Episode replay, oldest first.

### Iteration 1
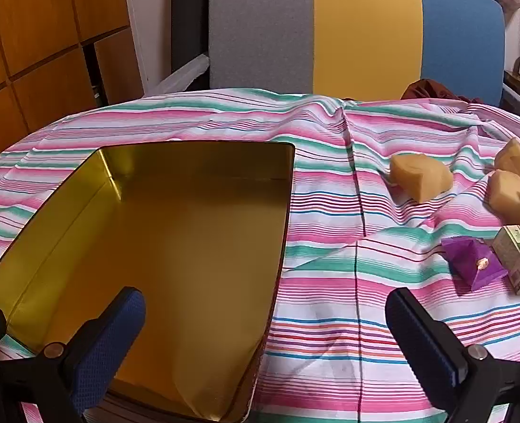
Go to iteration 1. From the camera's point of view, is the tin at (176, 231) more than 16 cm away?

yep


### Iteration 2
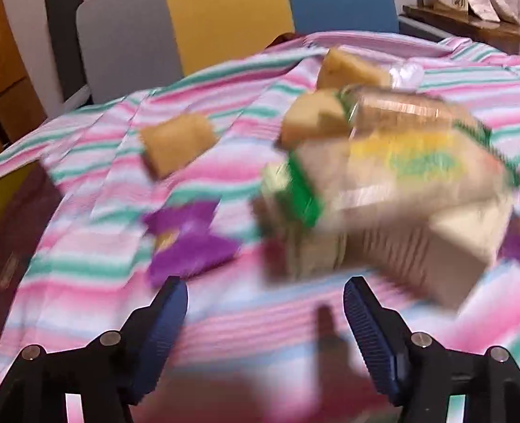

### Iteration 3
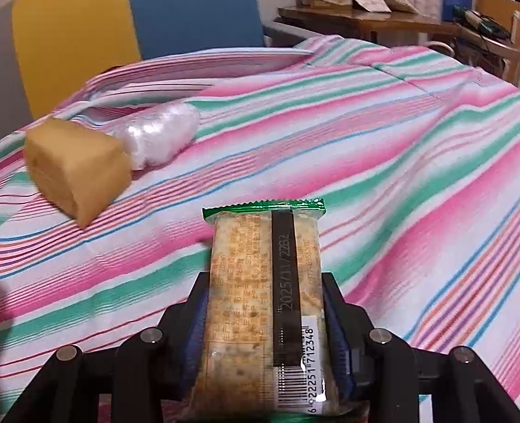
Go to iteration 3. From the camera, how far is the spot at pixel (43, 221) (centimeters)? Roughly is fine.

18 cm

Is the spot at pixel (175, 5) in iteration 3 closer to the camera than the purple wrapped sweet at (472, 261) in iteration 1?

nope

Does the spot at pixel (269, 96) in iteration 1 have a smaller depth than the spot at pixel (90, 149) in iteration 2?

nope

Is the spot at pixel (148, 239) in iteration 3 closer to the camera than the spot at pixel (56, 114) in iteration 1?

yep

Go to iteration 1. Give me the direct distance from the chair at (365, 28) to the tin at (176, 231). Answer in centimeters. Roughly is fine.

89 cm

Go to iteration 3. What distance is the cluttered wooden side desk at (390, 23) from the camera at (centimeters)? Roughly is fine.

65 cm

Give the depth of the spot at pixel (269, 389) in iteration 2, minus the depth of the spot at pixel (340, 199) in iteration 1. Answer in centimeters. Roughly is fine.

-20 cm

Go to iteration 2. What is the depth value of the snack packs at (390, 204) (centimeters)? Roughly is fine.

10 cm

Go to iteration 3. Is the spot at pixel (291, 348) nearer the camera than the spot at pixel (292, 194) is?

yep

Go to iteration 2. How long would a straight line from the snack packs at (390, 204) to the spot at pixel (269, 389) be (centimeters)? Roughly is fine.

10 cm

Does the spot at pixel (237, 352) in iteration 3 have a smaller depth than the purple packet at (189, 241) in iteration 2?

yep

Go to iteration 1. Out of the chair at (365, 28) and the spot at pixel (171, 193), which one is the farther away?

the chair at (365, 28)

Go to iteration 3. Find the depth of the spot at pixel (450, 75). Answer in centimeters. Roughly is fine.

34 cm

